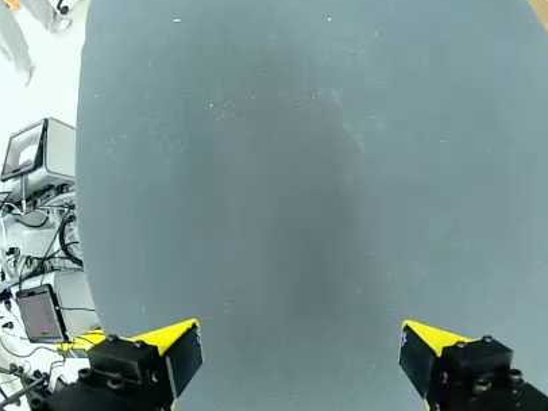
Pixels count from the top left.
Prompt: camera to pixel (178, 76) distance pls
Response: 24.5cm.

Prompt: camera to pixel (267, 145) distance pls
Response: 23.4cm.

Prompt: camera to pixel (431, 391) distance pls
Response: 6.6cm.

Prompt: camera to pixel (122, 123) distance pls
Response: 24.5cm.

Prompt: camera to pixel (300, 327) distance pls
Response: 22.1cm.

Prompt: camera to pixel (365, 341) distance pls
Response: 21.6cm.

